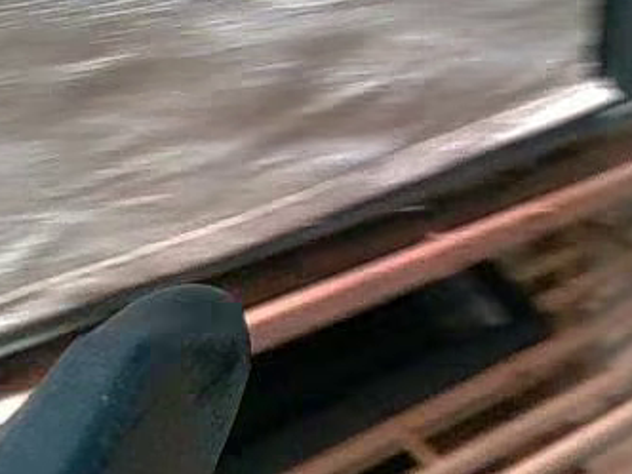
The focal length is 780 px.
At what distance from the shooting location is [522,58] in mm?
307

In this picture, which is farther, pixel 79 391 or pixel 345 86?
pixel 345 86

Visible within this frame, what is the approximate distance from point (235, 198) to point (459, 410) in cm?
24.3

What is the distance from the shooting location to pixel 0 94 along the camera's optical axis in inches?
9.15

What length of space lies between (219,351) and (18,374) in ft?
0.739

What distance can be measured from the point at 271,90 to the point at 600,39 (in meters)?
0.154

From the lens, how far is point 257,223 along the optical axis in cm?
29.3

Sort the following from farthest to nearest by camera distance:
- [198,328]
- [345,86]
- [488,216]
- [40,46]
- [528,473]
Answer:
1. [528,473]
2. [488,216]
3. [345,86]
4. [40,46]
5. [198,328]

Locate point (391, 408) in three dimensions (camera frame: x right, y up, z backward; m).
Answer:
(0.043, -0.097, -0.439)

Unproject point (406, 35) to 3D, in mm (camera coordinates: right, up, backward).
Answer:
(33, 72, -278)

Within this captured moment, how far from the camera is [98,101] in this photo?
24.4 centimetres

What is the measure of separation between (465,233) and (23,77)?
0.606ft

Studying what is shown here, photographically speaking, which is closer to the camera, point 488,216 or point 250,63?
point 250,63

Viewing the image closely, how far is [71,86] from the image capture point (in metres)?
0.238

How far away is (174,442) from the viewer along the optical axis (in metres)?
0.082

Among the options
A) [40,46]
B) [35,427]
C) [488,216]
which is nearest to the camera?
[35,427]

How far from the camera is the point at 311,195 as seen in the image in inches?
11.70

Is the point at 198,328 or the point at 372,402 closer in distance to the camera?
the point at 198,328

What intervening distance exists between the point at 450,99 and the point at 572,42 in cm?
6.4

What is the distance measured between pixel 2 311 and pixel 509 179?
0.219 metres

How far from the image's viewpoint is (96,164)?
0.253 meters

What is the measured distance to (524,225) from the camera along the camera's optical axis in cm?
34.6

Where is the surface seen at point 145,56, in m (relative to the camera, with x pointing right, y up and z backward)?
(-0.050, 0.054, -0.242)
